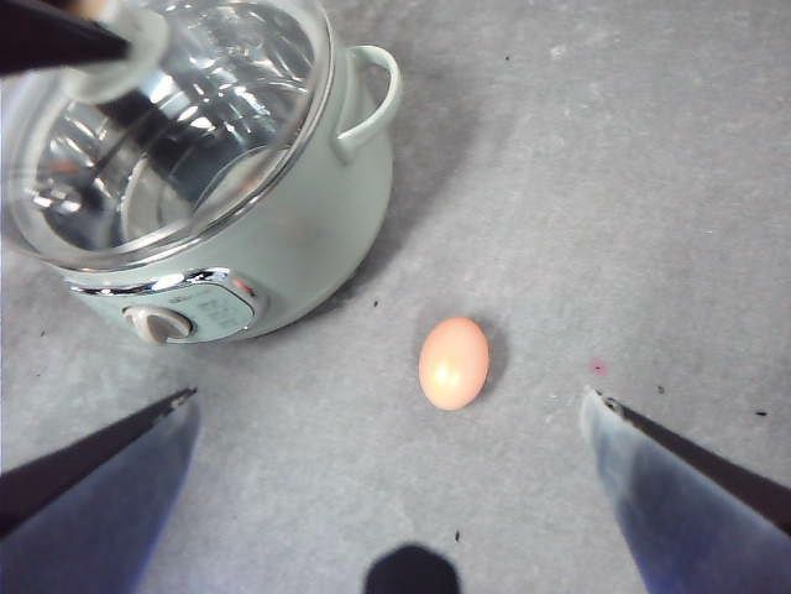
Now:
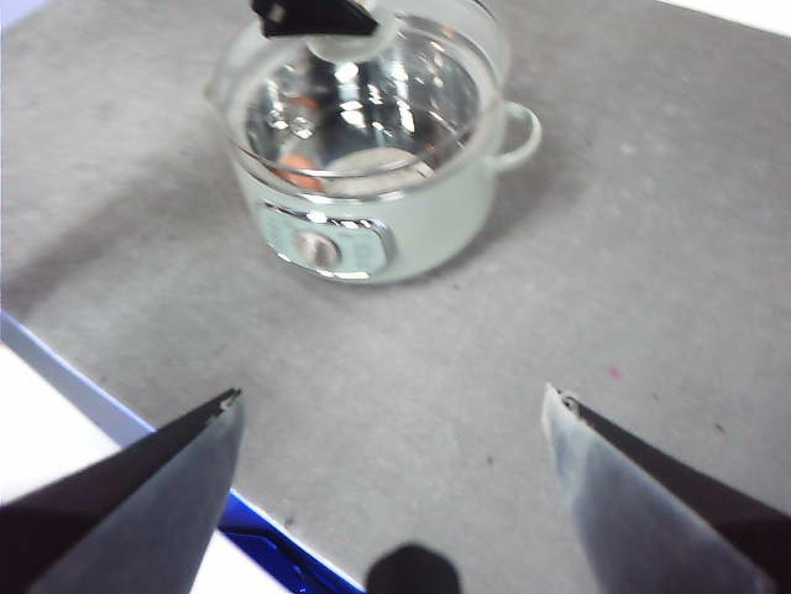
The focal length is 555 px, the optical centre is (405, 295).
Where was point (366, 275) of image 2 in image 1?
[242, 331]
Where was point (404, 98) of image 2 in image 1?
[235, 81]
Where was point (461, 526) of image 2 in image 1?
out of view
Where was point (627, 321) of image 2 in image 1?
[601, 289]
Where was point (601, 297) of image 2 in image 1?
[560, 265]
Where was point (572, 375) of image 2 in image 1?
[544, 386]
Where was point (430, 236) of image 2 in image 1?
[303, 261]
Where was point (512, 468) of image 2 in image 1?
[487, 539]
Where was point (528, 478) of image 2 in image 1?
[511, 548]
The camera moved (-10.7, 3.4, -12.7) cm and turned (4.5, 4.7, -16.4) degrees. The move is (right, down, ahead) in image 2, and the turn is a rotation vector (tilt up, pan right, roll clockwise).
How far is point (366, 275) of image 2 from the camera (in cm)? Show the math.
In image 1: (242, 331)
Lens distortion: small
Corrected for the turn = (242, 331) rotated by (-4.5, -4.7, 16.4) degrees = (181, 320)
Disparity in x = 181 - 366 = -185 px
Pixels from centre = 181 - 405 = -224 px
Depth = (focal length * move right - pixels from centre * move ahead) / disparity = (555 * (-10.7) - (-224) * (-12.7)) / (-185) = (-5938.5 - 2844.8) / (-185) = -8783.3 / (-185) = 47.5 cm
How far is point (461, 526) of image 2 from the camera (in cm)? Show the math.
In image 1: out of view, so can't triangulate
Estimated depth: about 41.9 cm
